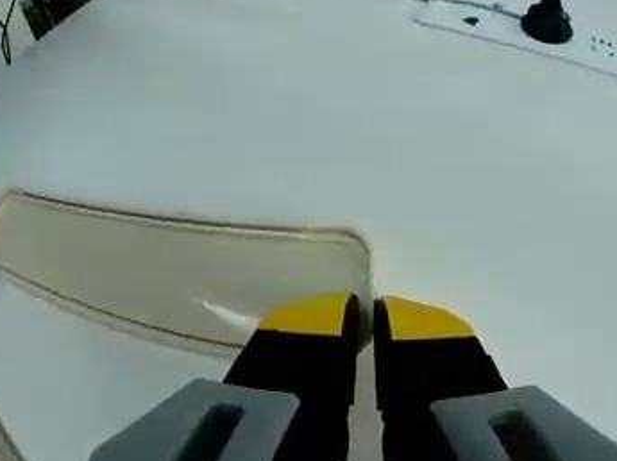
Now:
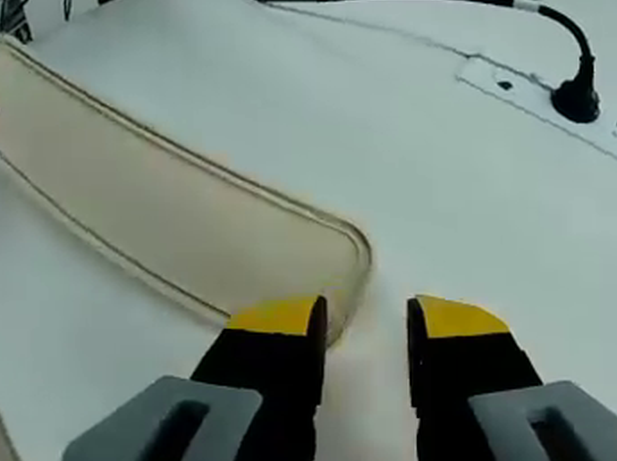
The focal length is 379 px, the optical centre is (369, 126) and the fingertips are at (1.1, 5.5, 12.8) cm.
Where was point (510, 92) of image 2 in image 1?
[477, 26]
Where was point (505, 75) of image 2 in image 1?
[468, 11]
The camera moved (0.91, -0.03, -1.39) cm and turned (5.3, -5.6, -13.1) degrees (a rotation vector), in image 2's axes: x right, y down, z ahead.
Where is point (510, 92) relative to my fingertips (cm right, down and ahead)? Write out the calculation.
In image 1: (477, 26)
Lens distortion: small
Without the rotation = (477, 26) rotated by (-5.3, 5.6, 13.1) degrees = (532, 91)
Parallax in x = 532 − 510 = 22 px
Pixels from centre = 532 − 369 = 163 px
Depth = (focal length × move right − pixels from centre × move ahead) ÷ parallax = (379 × 0.91 − 163 × (-1.39)) ÷ 22 = (344.89 − (-226.57)) ÷ 22 = 571.46 ÷ 22 = 26.0 cm
Right of the camera ≈ 10.2 cm
Down from the camera ≈ -2.5 cm
From the fingertips = (right, down, depth) − fingertips = (10.2, -2.5, 26.0) − (1.1, 5.5, 12.8) = (9.1, -8.0, 13.2) cm
Would closing now pinch that exact spot? no
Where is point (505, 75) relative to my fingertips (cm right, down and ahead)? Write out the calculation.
In image 1: (468, 11)
Lens distortion: small
Without the rotation = (468, 11) rotated by (-5.3, 5.6, 13.1) degrees = (526, 75)
Parallax in x = 526 − 505 = 21 px
Pixels from centre = 526 − 369 = 157 px
Depth = (focal length × move right − pixels from centre × move ahead) ÷ parallax = (379 × 0.91 − 157 × (-1.39)) ÷ 21 = (344.89 − (-218.23)) ÷ 21 = 563.12 ÷ 21 = 26.8 cm
Right of the camera ≈ 10.1 cm
Down from the camera ≈ -3.8 cm
From the fingertips = (right, down, depth) − fingertips = (10.1, -3.8, 26.8) − (1.1, 5.5, 12.8) = (9.0, -9.3, 14.0) cm
Would closing now pinch that exact spot? no
